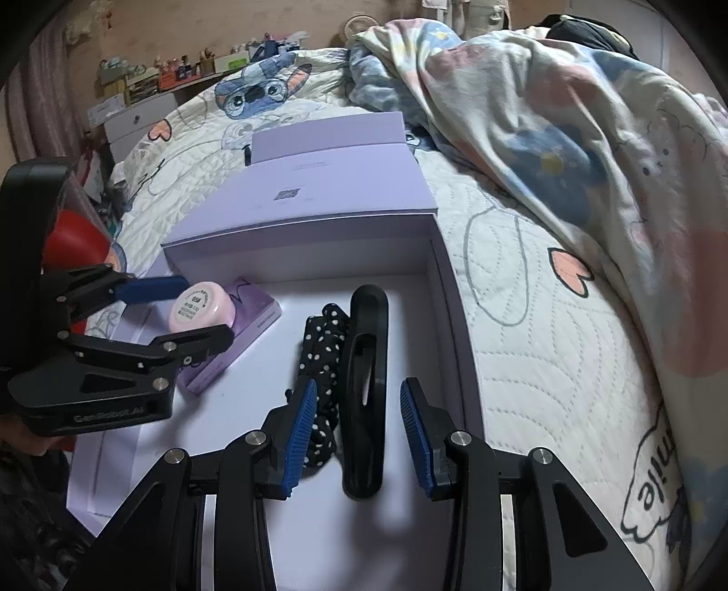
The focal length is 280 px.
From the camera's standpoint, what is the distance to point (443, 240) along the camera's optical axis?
0.149 meters

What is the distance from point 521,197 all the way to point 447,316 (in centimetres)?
21.2

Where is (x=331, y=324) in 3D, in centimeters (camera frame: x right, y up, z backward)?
(-1.6, -0.8, -16.2)

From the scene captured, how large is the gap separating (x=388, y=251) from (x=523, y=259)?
0.122 m

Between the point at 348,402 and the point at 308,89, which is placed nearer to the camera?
the point at 348,402

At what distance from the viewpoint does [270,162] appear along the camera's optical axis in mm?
330

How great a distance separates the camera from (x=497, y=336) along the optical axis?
0.553 ft

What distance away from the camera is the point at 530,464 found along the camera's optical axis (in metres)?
0.060

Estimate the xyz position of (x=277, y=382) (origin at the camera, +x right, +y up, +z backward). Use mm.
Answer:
(-52, -45, -168)

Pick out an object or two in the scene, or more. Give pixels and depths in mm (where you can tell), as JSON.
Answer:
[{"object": "carton", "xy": [237, 341]}, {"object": "box", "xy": [450, 318], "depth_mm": 142}, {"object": "polka-dot scrunchie", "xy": [323, 363], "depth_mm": 145}, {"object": "rumpled pastel duvet", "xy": [568, 113]}, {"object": "quilted cartoon-print bedspread", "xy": [546, 341], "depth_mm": 162}, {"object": "cluttered shelf", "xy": [159, 77]}]

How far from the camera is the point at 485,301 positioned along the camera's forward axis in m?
0.186

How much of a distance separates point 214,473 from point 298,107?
658 mm

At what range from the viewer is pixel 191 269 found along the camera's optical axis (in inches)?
8.22

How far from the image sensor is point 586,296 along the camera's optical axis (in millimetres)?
182

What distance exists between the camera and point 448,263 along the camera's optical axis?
142 millimetres

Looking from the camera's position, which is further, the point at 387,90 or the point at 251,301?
the point at 387,90

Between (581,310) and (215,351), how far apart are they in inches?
10.40

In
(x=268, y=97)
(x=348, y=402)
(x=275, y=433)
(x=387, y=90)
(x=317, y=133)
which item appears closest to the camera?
(x=275, y=433)
